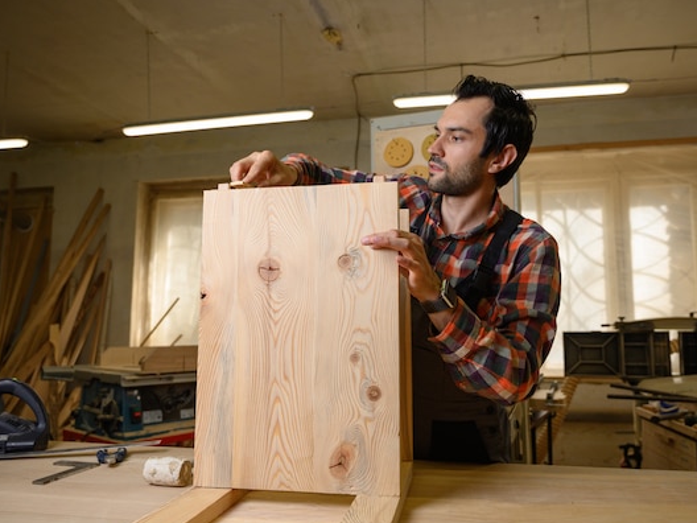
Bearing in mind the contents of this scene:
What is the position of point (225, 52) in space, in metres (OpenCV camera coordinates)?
(-1.21, -2.05, 5.38)

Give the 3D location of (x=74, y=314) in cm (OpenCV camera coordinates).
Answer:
(-327, 64, 660)

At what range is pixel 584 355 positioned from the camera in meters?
5.04

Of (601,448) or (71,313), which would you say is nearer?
(601,448)

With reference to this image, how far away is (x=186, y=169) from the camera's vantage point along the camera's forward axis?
7.28 meters

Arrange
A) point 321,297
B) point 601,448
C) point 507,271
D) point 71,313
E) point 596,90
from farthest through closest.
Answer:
point 71,313 → point 601,448 → point 596,90 → point 507,271 → point 321,297

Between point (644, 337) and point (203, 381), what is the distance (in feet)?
15.9

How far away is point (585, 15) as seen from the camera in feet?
15.4

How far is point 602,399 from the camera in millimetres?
6100

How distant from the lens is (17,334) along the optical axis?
721 cm

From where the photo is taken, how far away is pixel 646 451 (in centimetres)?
357

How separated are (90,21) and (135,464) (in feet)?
15.3

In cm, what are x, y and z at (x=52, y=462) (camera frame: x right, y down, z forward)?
(-74, 51, 138)

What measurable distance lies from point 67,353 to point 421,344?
6.26 metres

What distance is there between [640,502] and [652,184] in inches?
235

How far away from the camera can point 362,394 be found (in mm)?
1034

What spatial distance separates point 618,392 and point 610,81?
11.3 ft

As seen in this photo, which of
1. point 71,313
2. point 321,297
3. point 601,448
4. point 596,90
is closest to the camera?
point 321,297

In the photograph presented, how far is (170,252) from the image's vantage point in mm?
7316

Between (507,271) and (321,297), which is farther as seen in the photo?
(507,271)

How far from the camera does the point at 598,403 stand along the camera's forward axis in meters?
6.10

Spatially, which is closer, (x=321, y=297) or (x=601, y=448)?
(x=321, y=297)

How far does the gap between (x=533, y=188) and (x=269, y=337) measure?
5852 mm
